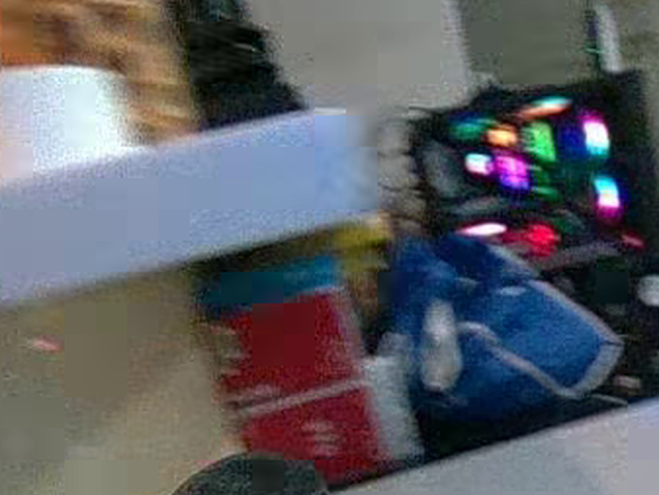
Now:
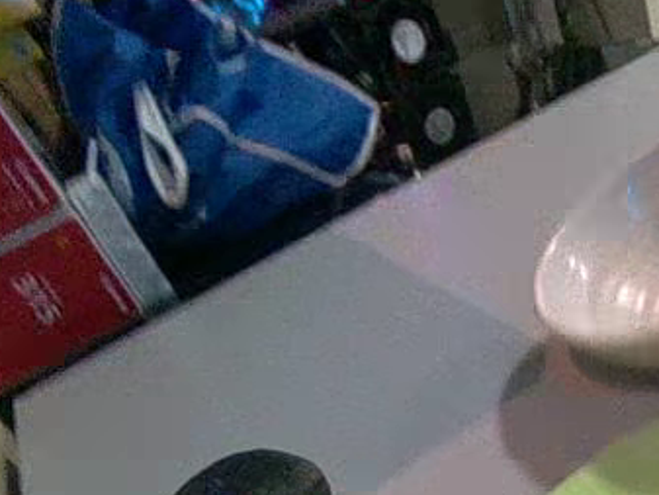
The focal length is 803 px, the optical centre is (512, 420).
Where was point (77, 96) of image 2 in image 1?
[395, 300]
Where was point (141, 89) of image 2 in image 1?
[437, 302]
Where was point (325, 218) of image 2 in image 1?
[551, 422]
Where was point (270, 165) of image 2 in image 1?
[517, 372]
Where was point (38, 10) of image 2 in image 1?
[390, 237]
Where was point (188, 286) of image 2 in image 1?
[434, 452]
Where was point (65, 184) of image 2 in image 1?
[364, 361]
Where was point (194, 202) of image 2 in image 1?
[457, 389]
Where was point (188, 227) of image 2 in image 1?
[448, 407]
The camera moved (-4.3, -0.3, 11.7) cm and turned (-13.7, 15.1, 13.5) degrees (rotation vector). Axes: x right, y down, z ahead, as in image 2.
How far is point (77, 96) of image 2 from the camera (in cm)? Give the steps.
In image 1: (395, 300)
Lens distortion: small
Corrected for the turn = (395, 300) rotated by (13.7, -15.1, -13.5) degrees = (95, 137)
Shift in y = 137 − 96 = 41 px
Pixels from centre = 137 − 420 = -283 px
Depth = (focal length × move down − pixels from centre × move ahead) / shift = (803 × (-0.3) − (-283) × 11.7) / 41 = (-240.9 − (-3311.1)) / 41 = 3070.2 / 41 = 74.9 cm
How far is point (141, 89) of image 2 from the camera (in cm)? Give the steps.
In image 1: (437, 302)
Lens distortion: small
Corrected for the turn = (437, 302) rotated by (13.7, -15.1, -13.5) degrees = (146, 131)
Shift in y = 131 − 89 = 42 px
Pixels from centre = 131 − 420 = -289 px
Depth = (focal length × move down − pixels from centre × move ahead) / shift = (803 × (-0.3) − (-289) × 11.7) / 42 = (-240.9 − (-3381.3)) / 42 = 3140.4 / 42 = 74.8 cm
